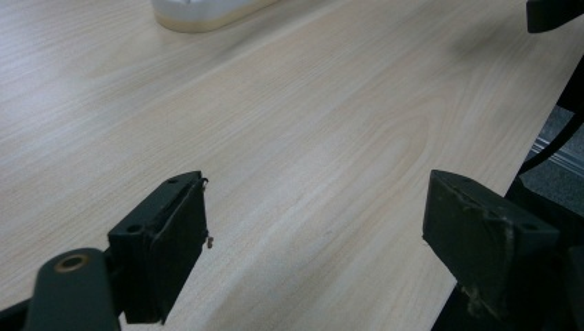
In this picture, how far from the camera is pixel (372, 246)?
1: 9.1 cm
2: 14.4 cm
2
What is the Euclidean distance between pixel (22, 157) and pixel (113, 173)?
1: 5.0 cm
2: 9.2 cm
1
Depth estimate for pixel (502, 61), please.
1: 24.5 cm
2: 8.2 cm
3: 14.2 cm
1
